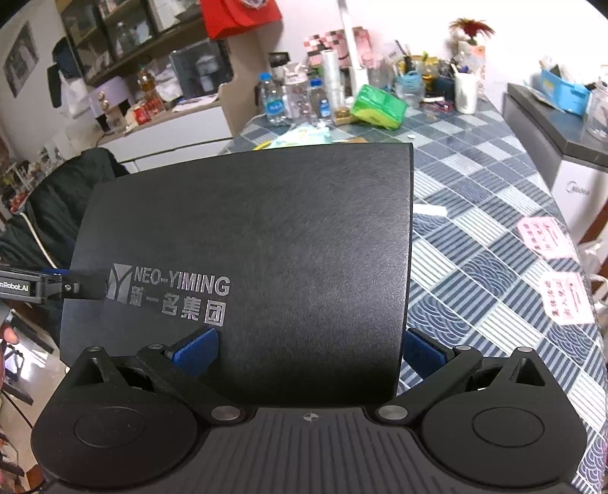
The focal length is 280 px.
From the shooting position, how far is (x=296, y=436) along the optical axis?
48 mm

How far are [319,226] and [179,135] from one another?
3.639 feet

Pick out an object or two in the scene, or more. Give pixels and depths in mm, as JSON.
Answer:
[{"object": "notebook", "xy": [266, 228], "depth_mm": 145}]

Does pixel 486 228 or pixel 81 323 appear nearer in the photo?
pixel 81 323

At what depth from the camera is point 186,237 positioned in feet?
0.53

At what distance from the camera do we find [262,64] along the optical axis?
986 mm

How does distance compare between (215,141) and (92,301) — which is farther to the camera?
(215,141)

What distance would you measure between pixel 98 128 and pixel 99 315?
1.62 metres

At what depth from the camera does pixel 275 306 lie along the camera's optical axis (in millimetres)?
133

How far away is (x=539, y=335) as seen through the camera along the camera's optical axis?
10.77 inches

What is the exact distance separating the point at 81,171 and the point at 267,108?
578 mm

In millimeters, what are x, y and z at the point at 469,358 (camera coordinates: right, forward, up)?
(52, 78, -32)

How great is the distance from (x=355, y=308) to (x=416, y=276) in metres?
0.28

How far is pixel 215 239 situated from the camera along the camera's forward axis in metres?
0.15

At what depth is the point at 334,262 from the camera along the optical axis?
130 mm

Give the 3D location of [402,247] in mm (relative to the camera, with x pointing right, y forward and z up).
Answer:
(41, 124, 6)

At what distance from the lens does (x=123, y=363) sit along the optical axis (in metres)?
0.08

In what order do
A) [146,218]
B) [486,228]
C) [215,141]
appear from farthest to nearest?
[215,141] → [486,228] → [146,218]
